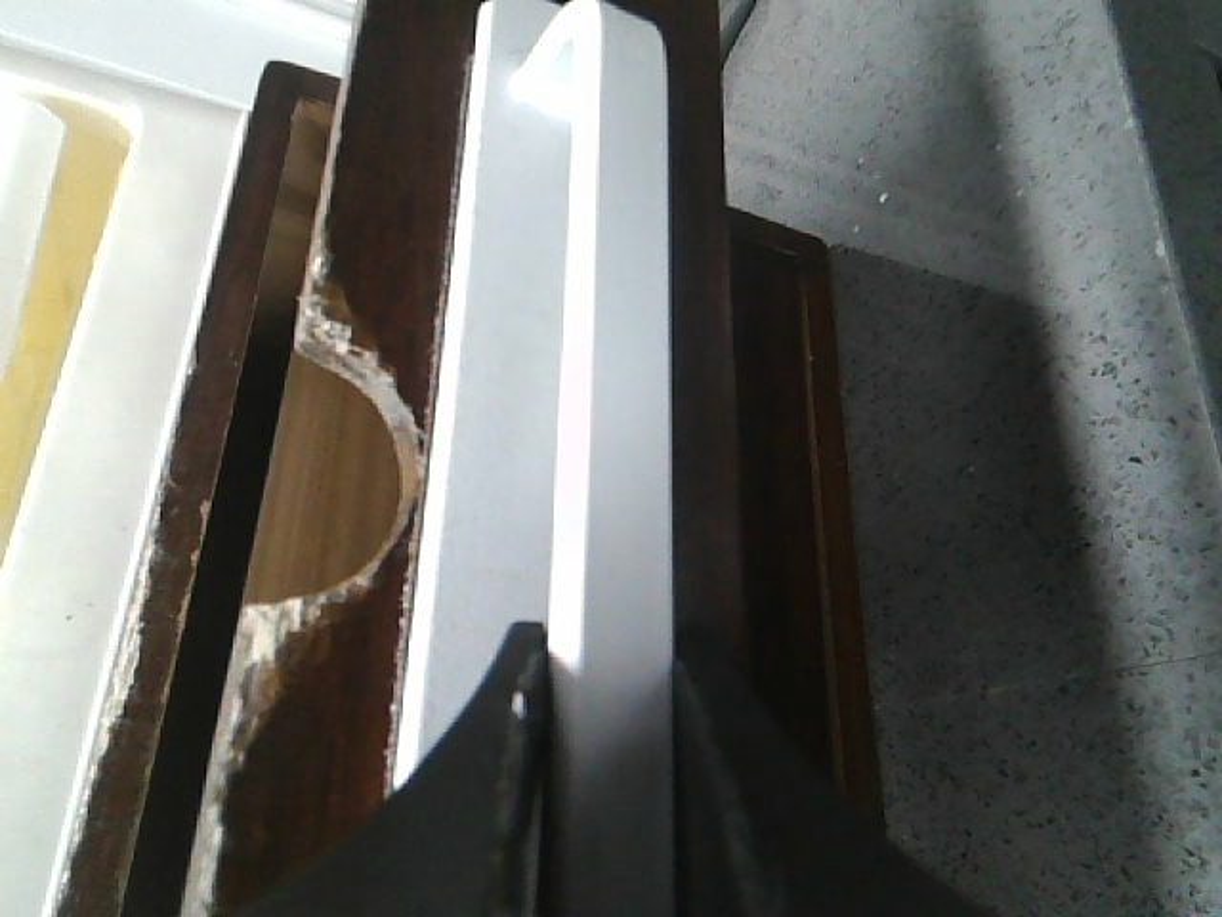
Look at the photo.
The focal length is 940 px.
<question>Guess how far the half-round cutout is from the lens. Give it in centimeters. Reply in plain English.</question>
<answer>Somewhere near 13.2 cm.</answer>
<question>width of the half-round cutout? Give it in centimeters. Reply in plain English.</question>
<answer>Around 1.8 cm across.</answer>
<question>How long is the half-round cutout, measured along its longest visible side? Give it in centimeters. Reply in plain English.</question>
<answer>Estimated 3.0 cm.</answer>
